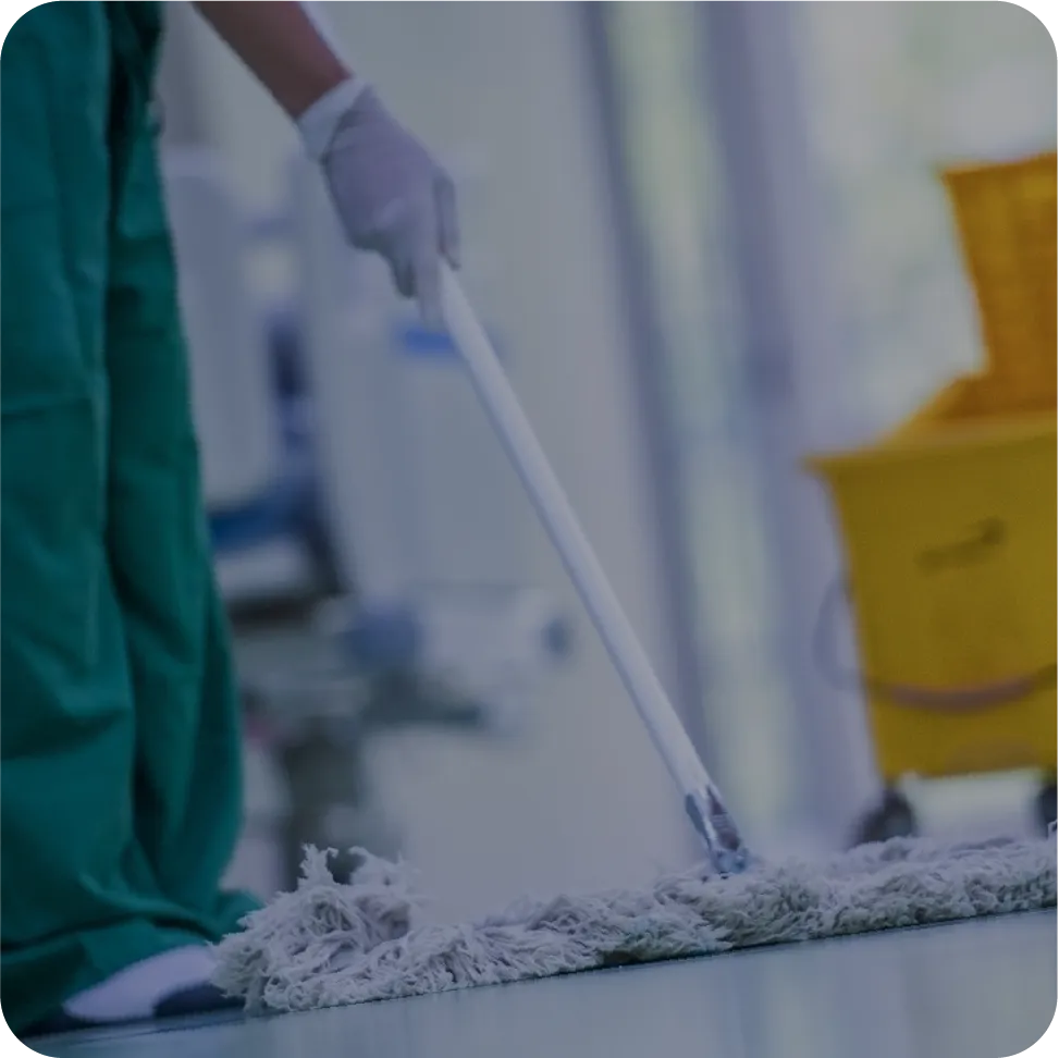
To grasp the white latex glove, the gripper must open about 0.3 feet.
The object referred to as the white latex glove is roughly 0.7 feet long.
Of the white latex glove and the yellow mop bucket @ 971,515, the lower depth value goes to the white latex glove.
